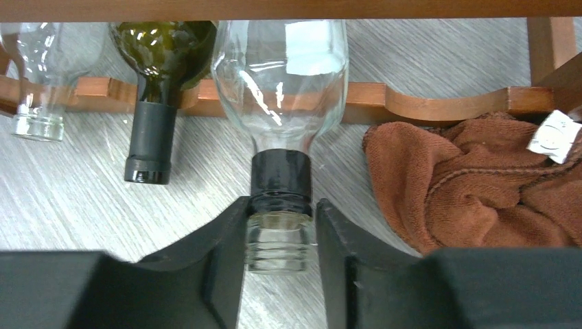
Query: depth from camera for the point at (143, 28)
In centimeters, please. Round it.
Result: About 19 centimeters.
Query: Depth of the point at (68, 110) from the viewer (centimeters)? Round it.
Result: About 25 centimeters.
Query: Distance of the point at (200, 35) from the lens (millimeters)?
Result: About 205 millimeters.
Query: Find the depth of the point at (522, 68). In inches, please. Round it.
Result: About 8 inches.
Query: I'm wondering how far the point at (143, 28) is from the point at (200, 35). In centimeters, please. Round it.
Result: About 4 centimeters.
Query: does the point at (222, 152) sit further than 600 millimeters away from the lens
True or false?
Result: False.
